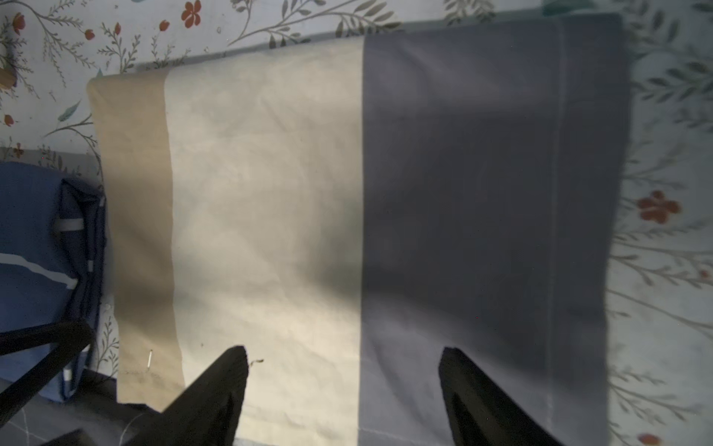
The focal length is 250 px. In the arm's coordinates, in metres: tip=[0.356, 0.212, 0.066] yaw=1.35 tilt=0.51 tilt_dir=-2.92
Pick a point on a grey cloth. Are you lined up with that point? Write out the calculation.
Grey cloth: at (496, 107)
Spot straight below the gripper: (367, 322)
Gap right in the picture ~ 0.058 m
Gap up in the picture ~ 0.097 m
Picture right, in the arm's axes = (cos(yaw), sin(yaw)) = (cos(1.35), sin(1.35)) = (0.219, 0.976)
Picture up, in the arm's axes = (-sin(yaw), cos(yaw)) = (-0.976, 0.219)
Move = gap right * picture right + gap up * picture up = 0.058 * (0.219, 0.976) + 0.097 * (-0.976, 0.219) = (-0.082, 0.078) m
Goal = tip + move = (0.356, 0.212) + (-0.082, 0.078) = (0.274, 0.290) m
Distance to move = sqrt((-0.082)**2 + 0.078**2) = 0.113 m
Lined up (within 0.02 m)? 0.113 >= 0.02, so no
